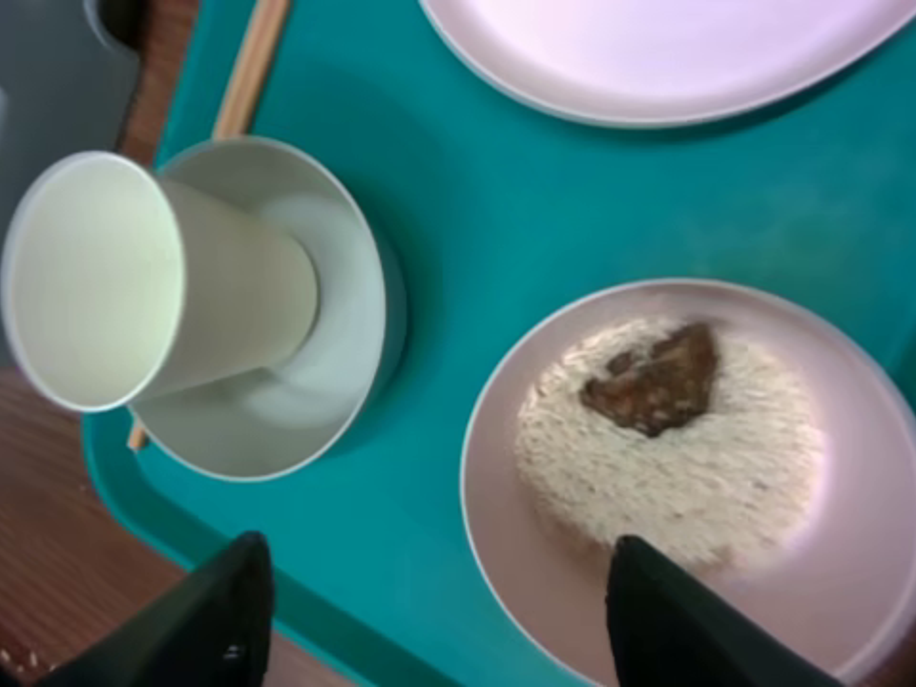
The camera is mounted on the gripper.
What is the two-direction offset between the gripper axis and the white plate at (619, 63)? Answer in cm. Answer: 5.9 cm right, then 7.0 cm up
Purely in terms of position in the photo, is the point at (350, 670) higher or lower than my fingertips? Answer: lower
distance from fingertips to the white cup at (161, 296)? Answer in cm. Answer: around 12.1 cm
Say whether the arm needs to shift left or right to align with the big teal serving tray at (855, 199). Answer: right
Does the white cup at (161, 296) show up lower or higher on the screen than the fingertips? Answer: higher
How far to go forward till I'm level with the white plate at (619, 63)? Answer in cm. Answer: around 15.1 cm
